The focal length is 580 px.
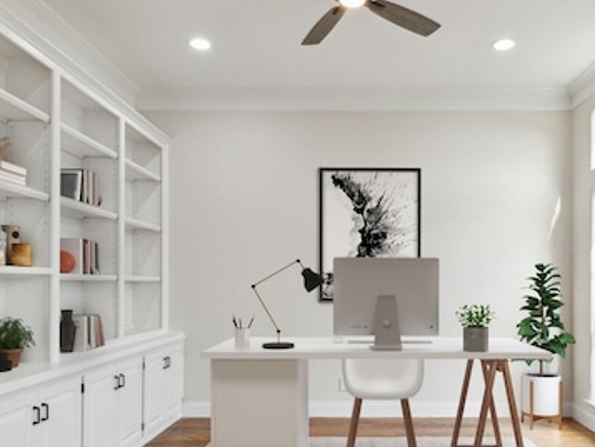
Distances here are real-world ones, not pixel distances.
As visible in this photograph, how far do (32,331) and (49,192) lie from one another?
73cm

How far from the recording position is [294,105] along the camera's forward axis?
16.6ft

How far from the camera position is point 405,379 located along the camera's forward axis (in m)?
3.56

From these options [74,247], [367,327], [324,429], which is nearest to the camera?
[367,327]

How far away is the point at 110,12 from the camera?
12.1ft

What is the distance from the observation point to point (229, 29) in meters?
3.86

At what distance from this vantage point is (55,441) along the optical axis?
2.90 meters

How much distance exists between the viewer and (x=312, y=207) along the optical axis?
496cm

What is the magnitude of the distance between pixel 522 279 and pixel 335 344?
2.30 m

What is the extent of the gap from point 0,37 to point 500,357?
2.85m

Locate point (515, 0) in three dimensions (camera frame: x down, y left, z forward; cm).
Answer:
(-128, -126, 332)

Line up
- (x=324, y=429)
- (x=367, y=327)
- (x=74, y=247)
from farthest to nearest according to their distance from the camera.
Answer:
(x=324, y=429) > (x=74, y=247) > (x=367, y=327)

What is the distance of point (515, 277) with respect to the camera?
4.76 metres

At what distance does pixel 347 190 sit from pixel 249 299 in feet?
4.11

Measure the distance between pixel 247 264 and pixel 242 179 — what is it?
0.73 m

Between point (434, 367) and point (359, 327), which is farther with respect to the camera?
point (434, 367)

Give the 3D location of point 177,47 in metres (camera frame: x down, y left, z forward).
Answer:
(-1.20, 0.81, 4.20)

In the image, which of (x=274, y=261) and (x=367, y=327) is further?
(x=274, y=261)

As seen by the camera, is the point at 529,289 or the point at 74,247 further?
the point at 529,289

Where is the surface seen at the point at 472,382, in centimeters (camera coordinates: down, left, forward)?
(136, -150, 470)

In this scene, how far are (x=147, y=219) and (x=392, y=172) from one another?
2.07m

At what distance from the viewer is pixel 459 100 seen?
490 cm

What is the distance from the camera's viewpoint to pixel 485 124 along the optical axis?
4.90 meters
